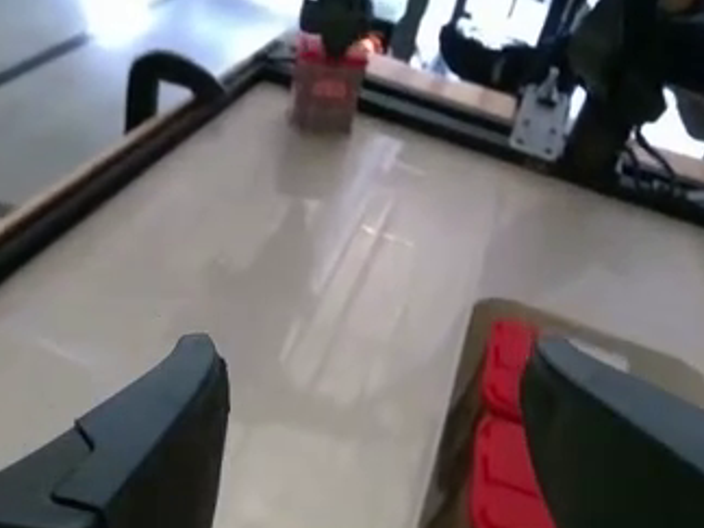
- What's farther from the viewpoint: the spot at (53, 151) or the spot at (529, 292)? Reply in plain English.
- I think the spot at (53, 151).
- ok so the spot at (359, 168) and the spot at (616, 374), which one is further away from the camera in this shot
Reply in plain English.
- I'd go with the spot at (359, 168).
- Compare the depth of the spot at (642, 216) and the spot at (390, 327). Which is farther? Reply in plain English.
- The spot at (642, 216) is more distant.
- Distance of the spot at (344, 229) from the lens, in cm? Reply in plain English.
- Approximately 58.0 centimetres.
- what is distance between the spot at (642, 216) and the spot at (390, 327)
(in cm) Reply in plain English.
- approx 34.8 centimetres
